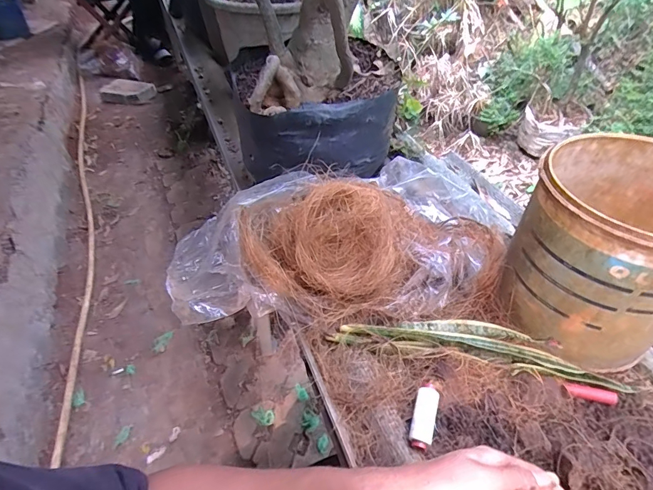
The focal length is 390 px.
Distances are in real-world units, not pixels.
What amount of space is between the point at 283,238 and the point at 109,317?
1.150 m

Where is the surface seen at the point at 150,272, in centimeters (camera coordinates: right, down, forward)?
(-67.1, 10.6, 149.8)

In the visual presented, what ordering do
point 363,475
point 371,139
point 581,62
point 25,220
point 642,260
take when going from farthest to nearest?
point 581,62
point 25,220
point 371,139
point 642,260
point 363,475

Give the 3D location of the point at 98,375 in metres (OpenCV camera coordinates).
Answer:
(-0.706, 0.404, 1.213)

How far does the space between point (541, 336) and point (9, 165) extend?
1858 millimetres

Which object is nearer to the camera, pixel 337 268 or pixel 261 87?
pixel 337 268

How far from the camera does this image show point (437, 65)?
237.8cm

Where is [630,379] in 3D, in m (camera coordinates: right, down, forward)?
(0.332, 0.147, 0.429)

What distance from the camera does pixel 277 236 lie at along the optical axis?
1.631 feet

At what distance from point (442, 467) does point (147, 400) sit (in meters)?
1.115

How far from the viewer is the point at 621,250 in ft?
1.066

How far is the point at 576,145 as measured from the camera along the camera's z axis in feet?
1.410

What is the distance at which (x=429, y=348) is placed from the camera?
0.424m

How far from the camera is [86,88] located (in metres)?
2.339

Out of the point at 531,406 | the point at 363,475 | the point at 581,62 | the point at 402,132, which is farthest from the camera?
the point at 581,62

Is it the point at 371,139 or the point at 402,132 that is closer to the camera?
the point at 371,139

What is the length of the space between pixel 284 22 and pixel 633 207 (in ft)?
2.151

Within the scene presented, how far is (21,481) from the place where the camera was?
24.6 cm

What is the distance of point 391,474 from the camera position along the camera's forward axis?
0.873ft

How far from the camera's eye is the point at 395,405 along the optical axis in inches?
15.61

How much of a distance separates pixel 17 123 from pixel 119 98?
2.002 ft

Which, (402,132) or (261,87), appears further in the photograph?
(402,132)

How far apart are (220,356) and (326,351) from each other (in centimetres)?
89.2
